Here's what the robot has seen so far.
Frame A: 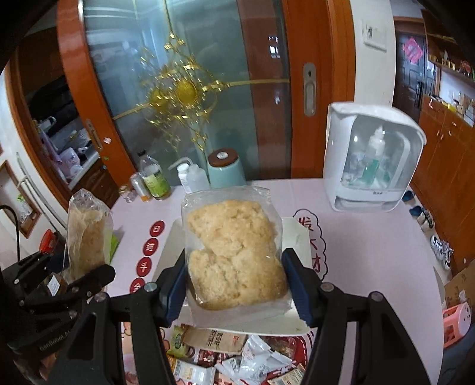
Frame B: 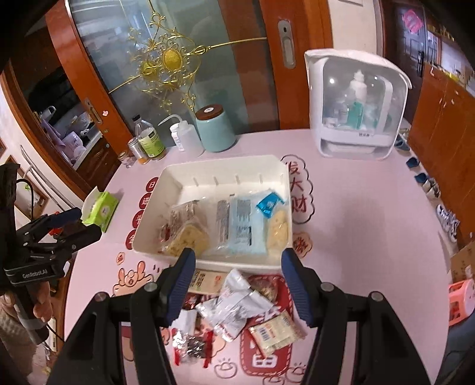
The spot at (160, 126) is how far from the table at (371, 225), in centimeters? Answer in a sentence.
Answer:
The distance of the table at (371, 225) from the spot at (160, 126) is about 77.3cm.
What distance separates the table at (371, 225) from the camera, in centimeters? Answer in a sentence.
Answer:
The depth of the table at (371, 225) is 32.5cm.
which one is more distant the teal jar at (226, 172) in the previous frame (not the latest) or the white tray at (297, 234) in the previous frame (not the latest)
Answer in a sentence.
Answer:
From the camera's viewpoint, the farther of the teal jar at (226, 172) in the previous frame (not the latest) and the white tray at (297, 234) in the previous frame (not the latest) is the teal jar.
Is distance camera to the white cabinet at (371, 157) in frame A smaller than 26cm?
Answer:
No.
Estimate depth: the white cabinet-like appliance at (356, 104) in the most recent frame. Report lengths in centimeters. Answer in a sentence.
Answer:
Along the camera's viewing axis, the white cabinet-like appliance at (356, 104) in the most recent frame is 32.1cm out.
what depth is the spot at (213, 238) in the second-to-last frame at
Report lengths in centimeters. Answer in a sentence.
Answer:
The z-distance from the camera to the spot at (213, 238) in the second-to-last frame is 10.2cm.
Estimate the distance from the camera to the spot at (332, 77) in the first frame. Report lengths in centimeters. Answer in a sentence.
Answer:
The distance between the camera and the spot at (332, 77) in the first frame comes out to 34.2cm.
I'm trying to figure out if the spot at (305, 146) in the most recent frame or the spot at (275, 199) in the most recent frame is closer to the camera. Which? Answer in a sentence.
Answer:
The nearer to the camera, of the spot at (305, 146) in the most recent frame and the spot at (275, 199) in the most recent frame, is the spot at (275, 199) in the most recent frame.
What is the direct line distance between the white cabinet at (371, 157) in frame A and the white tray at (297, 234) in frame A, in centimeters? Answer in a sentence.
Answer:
Measured point to point, the white cabinet at (371, 157) in frame A and the white tray at (297, 234) in frame A are 27.1cm apart.
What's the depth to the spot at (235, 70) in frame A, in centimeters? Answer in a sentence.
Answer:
The depth of the spot at (235, 70) in frame A is 39.3cm.
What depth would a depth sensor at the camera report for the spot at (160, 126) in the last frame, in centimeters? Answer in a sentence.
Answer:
The spot at (160, 126) in the last frame sits 63.1cm from the camera.
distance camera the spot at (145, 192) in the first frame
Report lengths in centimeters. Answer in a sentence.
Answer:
Judging by eye, the spot at (145, 192) in the first frame is 59.8cm from the camera.
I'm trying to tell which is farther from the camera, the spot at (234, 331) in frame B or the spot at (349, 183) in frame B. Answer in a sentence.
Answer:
When the spot at (234, 331) in frame B and the spot at (349, 183) in frame B are compared by camera distance, the farther is the spot at (349, 183) in frame B.
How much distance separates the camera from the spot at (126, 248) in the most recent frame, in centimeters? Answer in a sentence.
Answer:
The range from the camera to the spot at (126, 248) in the most recent frame is 43.0cm.
